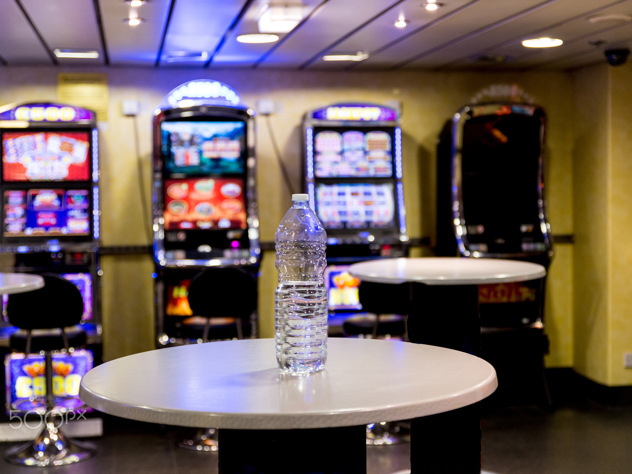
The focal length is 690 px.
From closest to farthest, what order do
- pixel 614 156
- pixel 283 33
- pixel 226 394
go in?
pixel 226 394 → pixel 283 33 → pixel 614 156

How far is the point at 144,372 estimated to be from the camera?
170 cm

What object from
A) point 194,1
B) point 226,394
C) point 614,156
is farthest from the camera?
point 614,156

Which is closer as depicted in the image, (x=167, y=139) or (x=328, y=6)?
(x=328, y=6)

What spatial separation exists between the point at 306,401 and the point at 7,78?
4.77 m

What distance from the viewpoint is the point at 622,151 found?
17.5ft

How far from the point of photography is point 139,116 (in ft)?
17.9

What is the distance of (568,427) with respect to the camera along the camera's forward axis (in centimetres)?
465

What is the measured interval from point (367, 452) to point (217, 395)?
2899mm

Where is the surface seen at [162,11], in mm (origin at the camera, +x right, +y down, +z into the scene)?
(-872, -1278, 3887)

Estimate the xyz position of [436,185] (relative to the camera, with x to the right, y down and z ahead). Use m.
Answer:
(1.00, -0.42, 5.66)

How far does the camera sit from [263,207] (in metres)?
5.68

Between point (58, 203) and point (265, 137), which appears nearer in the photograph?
point (58, 203)

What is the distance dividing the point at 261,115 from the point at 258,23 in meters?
1.58

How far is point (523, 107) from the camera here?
5147 mm

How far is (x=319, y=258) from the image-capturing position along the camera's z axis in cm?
219

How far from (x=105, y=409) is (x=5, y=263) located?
3424 millimetres

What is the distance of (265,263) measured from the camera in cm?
569

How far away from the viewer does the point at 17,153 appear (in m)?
4.65

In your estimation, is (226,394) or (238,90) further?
(238,90)

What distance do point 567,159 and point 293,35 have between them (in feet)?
9.34

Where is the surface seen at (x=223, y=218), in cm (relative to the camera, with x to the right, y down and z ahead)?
(-66, -13, 488)

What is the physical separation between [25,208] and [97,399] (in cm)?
354
